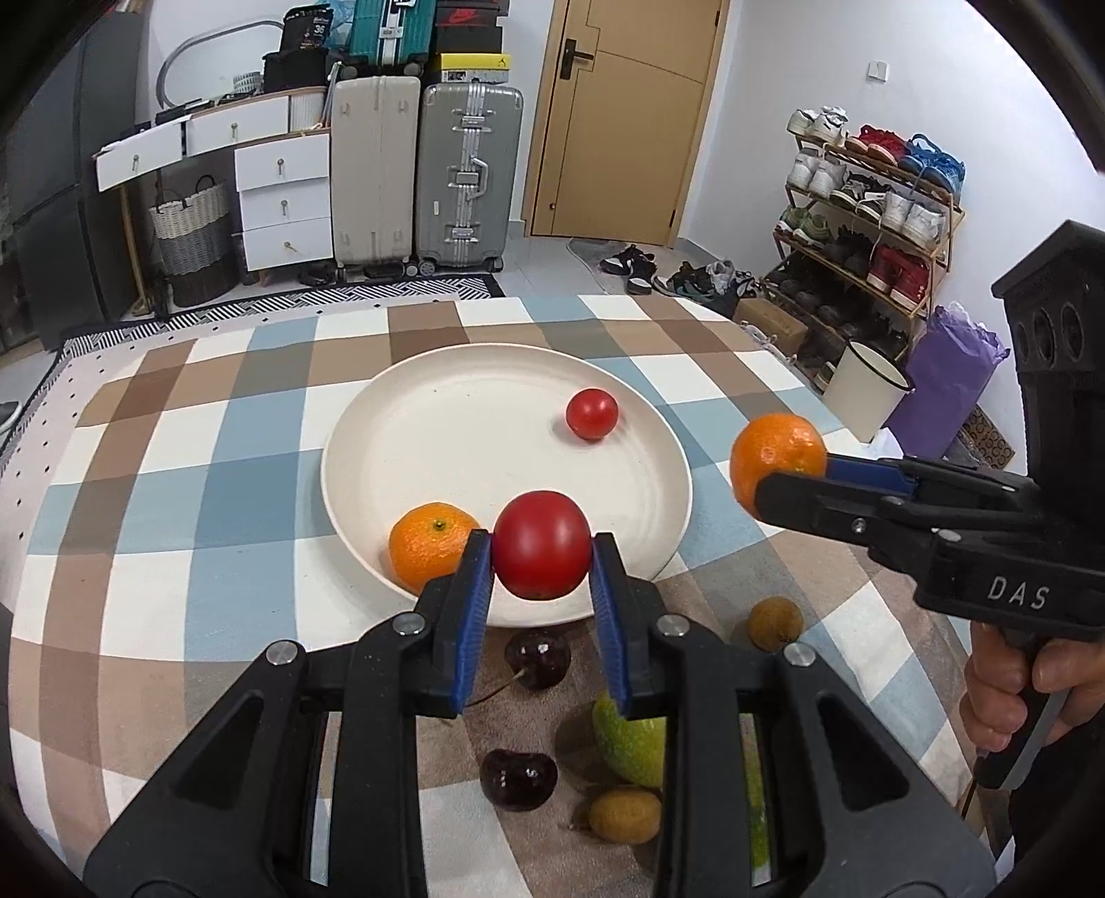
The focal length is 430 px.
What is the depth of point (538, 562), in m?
0.111
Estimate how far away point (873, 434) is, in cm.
122.9
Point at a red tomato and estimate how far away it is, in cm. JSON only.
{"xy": [543, 544], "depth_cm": 11.2}
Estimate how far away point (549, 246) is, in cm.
229.7
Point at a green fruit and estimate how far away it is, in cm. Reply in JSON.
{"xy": [632, 743], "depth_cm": 13.9}
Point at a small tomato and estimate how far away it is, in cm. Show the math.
Pixel: (592, 413)
Edge pixels: (573, 432), (610, 395)
Span in the image = sqrt((610 - 573)^2 + (432 - 395)^2) = 52 px
Real span: about 4.1 cm
Depth = focal length * real span / span in the image = 430 * 4.1 / 52 = 33.9 cm
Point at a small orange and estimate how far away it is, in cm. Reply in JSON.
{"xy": [429, 550], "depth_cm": 20.1}
